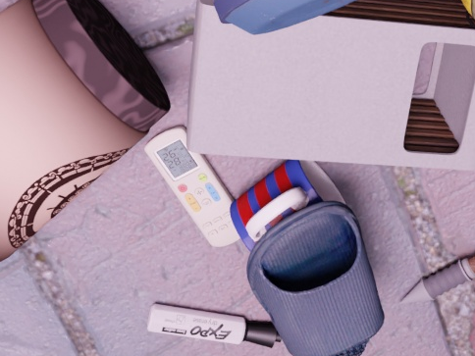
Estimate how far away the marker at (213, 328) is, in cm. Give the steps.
Edges: (148, 316), (279, 336)
True span across the line of sight ≈ 12.4 cm
Span in the image = √((279 − 148)² + (336 − 316)²) = 133 px
Focal length ≈ 900 px
Distance = focal length × true span ÷ span in the image = 900 × 12.4 ÷ 133 = 83.9 cm
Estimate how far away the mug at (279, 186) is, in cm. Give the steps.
Edges: (232, 224), (327, 175)
True span across the line of sight ≈ 9.0 cm
Span in the image = √((327 − 232)² + (224 − 175)²) = 107 px
Distance = focal length × true span ÷ span in the image = 900 × 9.0 ÷ 107 = 75.7 cm
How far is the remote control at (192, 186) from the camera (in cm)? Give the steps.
Edges: (160, 133), (236, 242)
True span across the line of sight ≈ 11.7 cm
Span in the image = √((236 − 160)² + (242 − 133)²) = 133 px
Distance = focal length × true span ÷ span in the image = 900 × 11.7 ÷ 133 = 79.2 cm
